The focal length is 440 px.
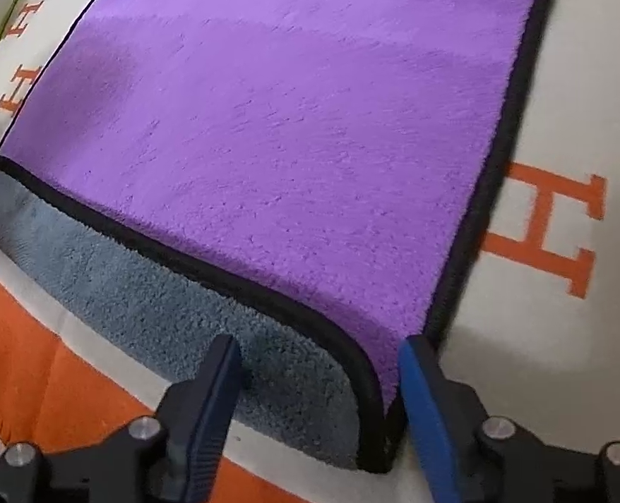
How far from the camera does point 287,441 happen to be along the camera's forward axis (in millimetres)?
125

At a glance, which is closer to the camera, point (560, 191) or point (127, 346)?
point (560, 191)

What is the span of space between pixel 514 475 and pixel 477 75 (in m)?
0.14

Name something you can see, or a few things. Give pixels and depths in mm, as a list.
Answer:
- towel (310, 86): 169 mm

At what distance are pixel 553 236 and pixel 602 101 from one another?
0.206ft

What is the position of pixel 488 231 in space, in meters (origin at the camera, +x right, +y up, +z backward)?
(0.060, 0.007, -0.137)

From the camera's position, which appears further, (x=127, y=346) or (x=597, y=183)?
(x=127, y=346)

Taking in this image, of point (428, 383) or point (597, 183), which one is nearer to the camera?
point (428, 383)

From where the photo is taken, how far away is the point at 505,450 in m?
0.07

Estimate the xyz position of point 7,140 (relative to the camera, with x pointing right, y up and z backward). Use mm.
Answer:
(-207, 73, -236)

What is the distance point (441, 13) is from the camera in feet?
0.52

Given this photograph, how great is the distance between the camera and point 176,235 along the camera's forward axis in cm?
16.9

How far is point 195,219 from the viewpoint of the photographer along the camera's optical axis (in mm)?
168

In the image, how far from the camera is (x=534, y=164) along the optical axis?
137mm

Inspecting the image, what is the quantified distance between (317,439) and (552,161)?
123 millimetres

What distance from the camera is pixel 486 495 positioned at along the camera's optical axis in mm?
64

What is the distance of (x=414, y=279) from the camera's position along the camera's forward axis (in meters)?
0.14

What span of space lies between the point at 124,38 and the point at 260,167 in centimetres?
14.3
